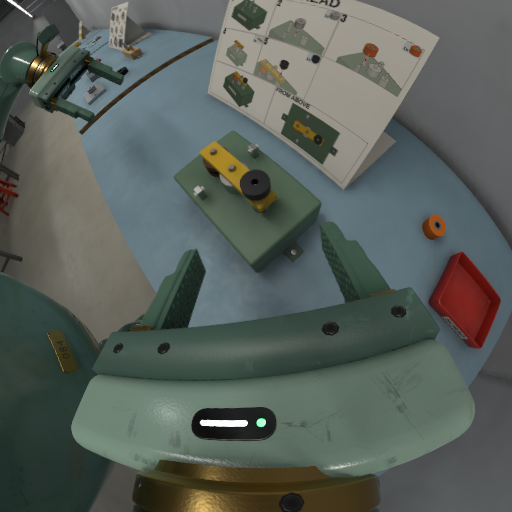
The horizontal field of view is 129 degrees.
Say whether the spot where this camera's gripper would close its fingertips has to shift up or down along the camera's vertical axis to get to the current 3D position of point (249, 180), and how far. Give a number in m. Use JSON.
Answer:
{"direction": "up", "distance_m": 0.079}

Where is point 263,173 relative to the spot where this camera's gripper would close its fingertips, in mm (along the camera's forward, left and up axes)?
(91, -6, 88)

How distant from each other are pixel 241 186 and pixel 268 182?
0.099 ft

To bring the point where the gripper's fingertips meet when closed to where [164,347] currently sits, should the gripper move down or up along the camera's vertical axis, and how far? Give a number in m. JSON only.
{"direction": "down", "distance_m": 0.034}

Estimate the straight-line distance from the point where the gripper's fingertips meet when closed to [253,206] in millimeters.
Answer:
144

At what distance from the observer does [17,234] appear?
1.640 metres

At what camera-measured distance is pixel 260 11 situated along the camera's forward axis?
24.8cm

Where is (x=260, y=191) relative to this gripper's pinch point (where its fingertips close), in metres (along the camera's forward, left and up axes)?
(0.087, -0.002, 0.065)

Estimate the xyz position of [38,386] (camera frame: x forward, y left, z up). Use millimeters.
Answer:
(127, 223, -134)

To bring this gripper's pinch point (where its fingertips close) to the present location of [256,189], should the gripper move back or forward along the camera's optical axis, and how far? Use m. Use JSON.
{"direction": "forward", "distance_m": 0.088}

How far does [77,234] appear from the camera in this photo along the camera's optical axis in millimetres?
1422

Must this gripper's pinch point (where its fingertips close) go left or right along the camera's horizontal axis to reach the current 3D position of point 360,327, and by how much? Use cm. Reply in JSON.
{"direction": "right", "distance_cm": 2.5}

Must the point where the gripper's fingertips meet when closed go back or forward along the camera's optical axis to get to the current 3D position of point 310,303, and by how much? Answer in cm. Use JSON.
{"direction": "forward", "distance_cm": 17.8}

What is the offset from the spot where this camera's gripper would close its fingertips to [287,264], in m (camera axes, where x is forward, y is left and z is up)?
(0.196, -0.046, -0.018)

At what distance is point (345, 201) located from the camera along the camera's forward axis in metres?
0.359

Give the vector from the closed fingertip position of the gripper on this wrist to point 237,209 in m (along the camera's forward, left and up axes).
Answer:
(0.151, 0.028, 0.058)

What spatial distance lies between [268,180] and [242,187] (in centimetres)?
3.0

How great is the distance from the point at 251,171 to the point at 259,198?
0.033m

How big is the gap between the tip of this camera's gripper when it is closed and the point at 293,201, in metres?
0.166

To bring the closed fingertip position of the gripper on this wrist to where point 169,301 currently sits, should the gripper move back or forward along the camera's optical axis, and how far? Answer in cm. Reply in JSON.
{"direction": "back", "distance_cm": 4.6}
